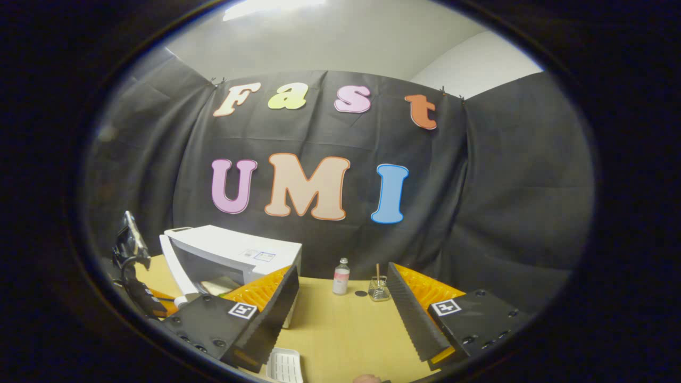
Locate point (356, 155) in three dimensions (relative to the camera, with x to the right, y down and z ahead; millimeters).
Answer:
(68, -205, 748)

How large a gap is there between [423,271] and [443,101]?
1.142 meters

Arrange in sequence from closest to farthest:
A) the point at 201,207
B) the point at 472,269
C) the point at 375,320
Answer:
the point at 375,320 → the point at 472,269 → the point at 201,207

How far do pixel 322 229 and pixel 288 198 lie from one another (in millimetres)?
211

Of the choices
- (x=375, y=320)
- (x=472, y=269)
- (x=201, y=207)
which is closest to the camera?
(x=375, y=320)

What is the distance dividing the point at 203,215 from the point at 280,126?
2.198 ft

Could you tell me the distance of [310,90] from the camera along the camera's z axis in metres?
0.756

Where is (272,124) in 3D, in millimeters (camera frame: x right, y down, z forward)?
(-346, -402, 734)

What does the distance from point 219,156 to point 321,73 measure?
80.5cm

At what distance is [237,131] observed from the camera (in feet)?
2.363

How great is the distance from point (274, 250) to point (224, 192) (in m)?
0.496

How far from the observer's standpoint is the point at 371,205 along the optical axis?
751 millimetres

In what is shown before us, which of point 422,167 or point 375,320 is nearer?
point 375,320

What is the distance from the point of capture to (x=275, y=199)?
71.6 cm

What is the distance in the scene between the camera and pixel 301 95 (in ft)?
2.488

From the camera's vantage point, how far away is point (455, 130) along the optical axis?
0.727 metres

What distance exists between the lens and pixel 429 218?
75.0 centimetres

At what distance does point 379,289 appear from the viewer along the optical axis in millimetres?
580

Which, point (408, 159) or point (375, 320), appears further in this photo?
point (408, 159)

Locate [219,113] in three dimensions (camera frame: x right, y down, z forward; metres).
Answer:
(-0.739, -0.567, 0.718)

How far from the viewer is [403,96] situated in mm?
771

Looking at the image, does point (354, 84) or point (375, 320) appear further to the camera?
point (354, 84)

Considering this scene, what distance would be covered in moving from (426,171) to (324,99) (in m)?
0.673
